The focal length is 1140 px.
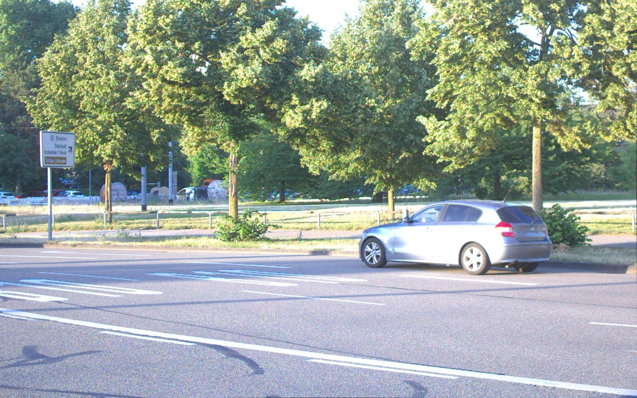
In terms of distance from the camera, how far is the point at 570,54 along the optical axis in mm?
25758

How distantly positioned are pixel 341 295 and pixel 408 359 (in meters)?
6.63

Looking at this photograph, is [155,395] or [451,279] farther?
[451,279]

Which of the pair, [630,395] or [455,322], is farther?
[455,322]

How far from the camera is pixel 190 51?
104 ft

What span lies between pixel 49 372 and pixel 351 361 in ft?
8.76

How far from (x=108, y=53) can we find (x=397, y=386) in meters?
36.4

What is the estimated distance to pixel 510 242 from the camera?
2075 cm

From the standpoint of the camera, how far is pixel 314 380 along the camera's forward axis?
30.2 ft

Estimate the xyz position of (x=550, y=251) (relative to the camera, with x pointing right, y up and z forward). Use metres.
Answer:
(4.29, -1.03, 20.82)

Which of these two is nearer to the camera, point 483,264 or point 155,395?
point 155,395

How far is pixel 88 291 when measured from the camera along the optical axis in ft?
56.8

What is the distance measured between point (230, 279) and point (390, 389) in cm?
1147

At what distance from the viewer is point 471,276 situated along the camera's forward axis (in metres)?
21.2

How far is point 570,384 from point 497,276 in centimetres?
1193

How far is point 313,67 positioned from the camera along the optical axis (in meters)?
33.1

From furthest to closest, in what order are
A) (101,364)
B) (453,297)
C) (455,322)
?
(453,297), (455,322), (101,364)

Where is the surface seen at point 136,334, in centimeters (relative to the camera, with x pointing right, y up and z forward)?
(-192, -148, 1209)

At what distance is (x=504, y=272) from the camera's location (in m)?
21.0

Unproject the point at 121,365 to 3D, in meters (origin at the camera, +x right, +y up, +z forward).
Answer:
(-1.69, -1.47, 9.89)

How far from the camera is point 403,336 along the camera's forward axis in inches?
477

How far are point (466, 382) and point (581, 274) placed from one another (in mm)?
13178

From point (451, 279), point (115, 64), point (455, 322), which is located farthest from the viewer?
point (115, 64)
